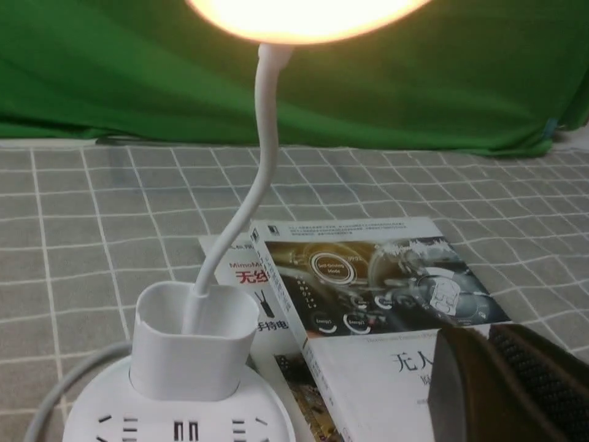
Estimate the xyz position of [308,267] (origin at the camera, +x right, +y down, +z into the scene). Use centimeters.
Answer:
(1.2, 3.8, 44.8)

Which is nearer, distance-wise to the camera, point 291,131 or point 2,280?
point 2,280

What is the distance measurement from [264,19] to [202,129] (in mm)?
448

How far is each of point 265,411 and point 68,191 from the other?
0.29 meters

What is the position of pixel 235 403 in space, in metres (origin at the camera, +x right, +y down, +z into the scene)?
(-0.036, 0.112, 0.339)

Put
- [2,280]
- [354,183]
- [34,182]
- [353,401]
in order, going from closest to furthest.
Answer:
[353,401] → [2,280] → [34,182] → [354,183]

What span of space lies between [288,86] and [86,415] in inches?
17.65

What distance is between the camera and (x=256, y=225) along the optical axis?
0.47m

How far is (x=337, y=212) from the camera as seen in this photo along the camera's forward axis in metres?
0.59

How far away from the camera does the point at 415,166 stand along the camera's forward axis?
2.378ft

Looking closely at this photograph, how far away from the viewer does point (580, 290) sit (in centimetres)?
58.3

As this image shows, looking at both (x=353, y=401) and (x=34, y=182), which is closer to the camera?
(x=353, y=401)

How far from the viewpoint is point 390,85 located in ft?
2.29

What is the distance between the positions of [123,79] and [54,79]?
0.219ft

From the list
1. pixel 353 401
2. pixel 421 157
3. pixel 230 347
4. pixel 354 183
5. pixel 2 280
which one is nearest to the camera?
pixel 230 347

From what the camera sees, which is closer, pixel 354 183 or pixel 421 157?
pixel 354 183

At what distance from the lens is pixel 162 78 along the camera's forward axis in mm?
585

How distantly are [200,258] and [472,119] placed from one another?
1.558 ft

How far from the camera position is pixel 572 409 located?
9.0cm

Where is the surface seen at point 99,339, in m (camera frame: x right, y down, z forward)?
(-0.138, 0.083, 0.386)

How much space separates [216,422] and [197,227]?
223 mm

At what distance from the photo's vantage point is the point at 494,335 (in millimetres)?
111

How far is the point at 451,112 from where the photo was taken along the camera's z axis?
0.76 metres
